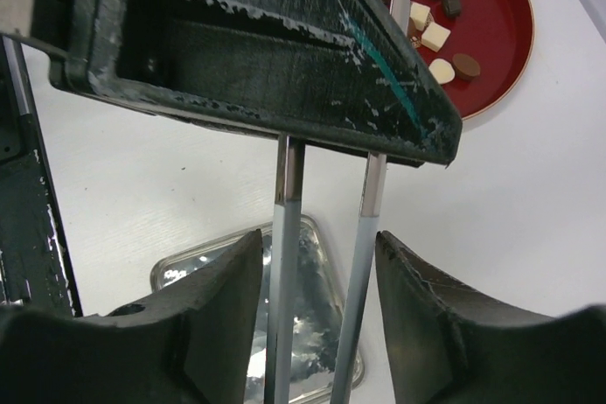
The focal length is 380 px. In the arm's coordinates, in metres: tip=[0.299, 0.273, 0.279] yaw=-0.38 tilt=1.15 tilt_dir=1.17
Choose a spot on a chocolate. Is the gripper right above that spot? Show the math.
Chocolate: pixel (450, 1)
Going straight down, the gripper lands at: (309, 274)
Offset right in the image ≈ 0.176 m
Offset up in the image ≈ 0.334 m
Image right, in the arm's axes = (cos(yaw), sin(yaw)) = (cos(-0.38), sin(-0.38)) = (0.929, -0.371)
Image up, in the arm's axes = (-sin(yaw), cos(yaw)) = (0.371, 0.929)
Move = offset right × image right + offset up × image up = 0.176 × (0.929, -0.371) + 0.334 × (0.371, 0.929) = (0.287, 0.245) m
Goal = tip + move = (0.299, 0.273) + (0.287, 0.245) = (0.586, 0.518) m
Distance to move = √(0.287² + 0.245²) = 0.377 m
Lined up (within 0.02 m)? 0.377 ≥ 0.02, so no
